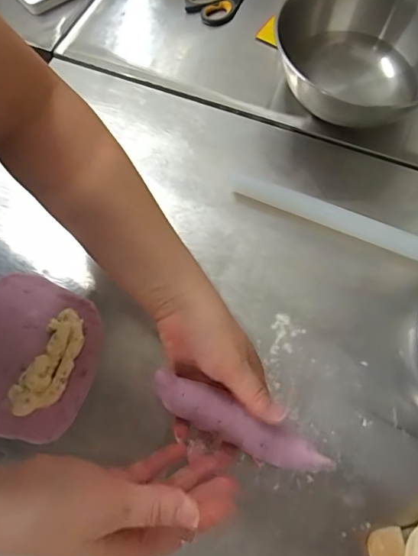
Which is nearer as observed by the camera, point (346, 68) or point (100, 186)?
point (100, 186)

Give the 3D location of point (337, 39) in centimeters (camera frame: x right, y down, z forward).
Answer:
(17.8, -33.1, 56.2)

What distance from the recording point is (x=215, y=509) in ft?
1.076

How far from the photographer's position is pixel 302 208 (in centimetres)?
50.0

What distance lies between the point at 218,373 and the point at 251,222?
8.14 inches

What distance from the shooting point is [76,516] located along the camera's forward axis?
27.5 cm

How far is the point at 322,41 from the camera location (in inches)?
21.95

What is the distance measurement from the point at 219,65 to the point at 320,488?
51.7cm

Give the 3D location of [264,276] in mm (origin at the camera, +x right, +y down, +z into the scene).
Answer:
(61, -4, 486)

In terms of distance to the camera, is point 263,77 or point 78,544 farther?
point 263,77

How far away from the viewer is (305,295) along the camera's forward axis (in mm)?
475

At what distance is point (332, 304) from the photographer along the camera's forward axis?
0.470 meters

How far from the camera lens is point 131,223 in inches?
13.74

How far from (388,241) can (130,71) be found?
406 mm

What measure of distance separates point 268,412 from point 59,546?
15.1 centimetres

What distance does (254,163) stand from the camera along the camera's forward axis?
1.755 feet

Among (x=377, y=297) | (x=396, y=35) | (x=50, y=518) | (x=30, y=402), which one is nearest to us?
(x=50, y=518)

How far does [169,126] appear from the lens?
557mm

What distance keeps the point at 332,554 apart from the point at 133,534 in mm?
206

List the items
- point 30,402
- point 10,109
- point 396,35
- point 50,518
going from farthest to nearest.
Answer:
1. point 396,35
2. point 30,402
3. point 10,109
4. point 50,518

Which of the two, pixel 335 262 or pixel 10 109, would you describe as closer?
pixel 10 109

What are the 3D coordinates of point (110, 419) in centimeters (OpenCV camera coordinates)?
(-9.1, 13.0, 45.2)

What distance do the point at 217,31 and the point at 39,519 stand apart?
0.605 m
